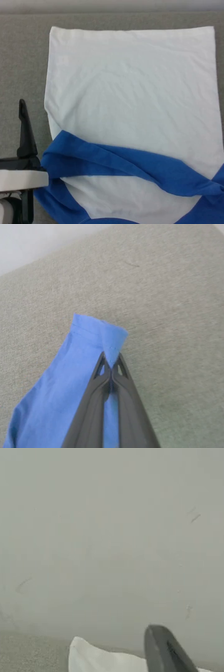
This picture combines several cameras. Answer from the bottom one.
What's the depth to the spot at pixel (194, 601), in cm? 52.6 cm.
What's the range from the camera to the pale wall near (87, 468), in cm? 45.1 cm.
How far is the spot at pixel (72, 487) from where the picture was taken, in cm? 46.0 cm.
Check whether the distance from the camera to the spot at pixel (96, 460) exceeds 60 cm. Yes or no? No.
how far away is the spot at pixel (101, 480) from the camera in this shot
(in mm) 457 mm.
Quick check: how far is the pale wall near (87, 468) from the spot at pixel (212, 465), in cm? 14.4 cm.
